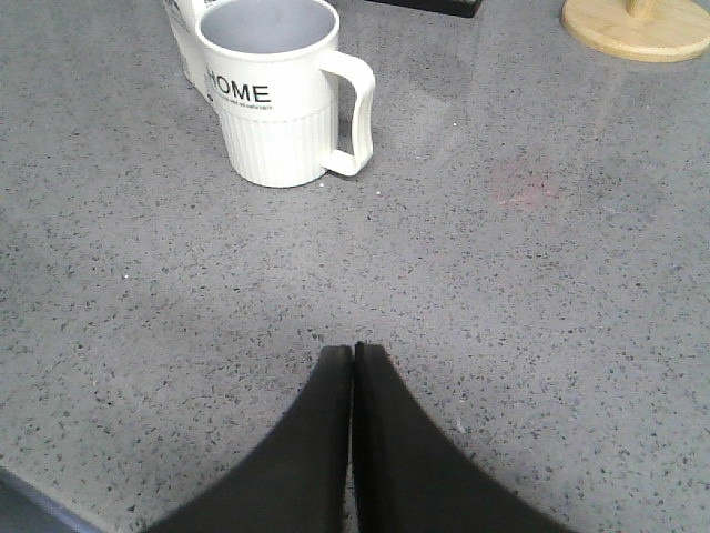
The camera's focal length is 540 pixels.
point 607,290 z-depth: 0.313 metres
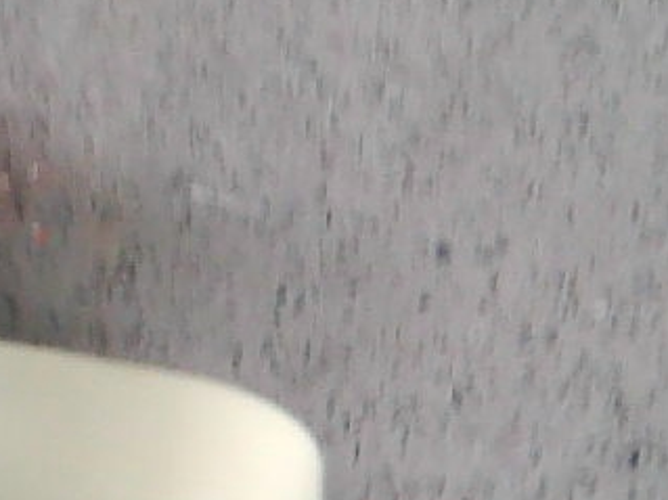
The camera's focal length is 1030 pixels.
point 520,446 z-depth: 0.181 metres
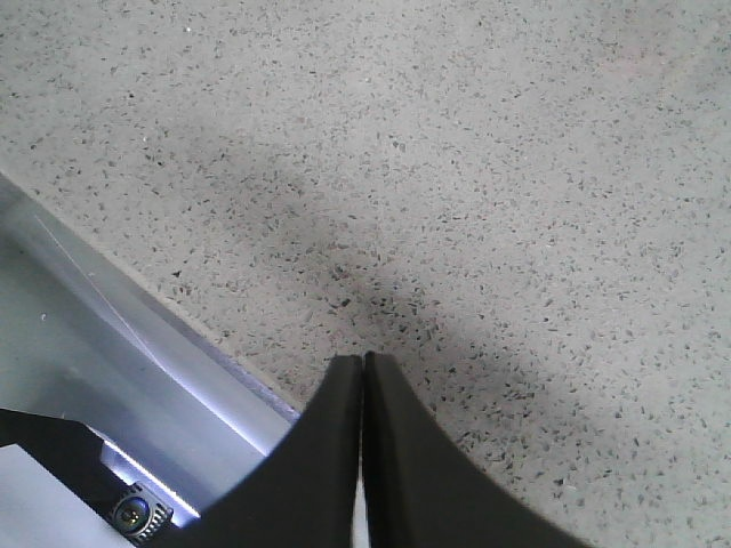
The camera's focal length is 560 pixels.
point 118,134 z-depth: 0.249 metres
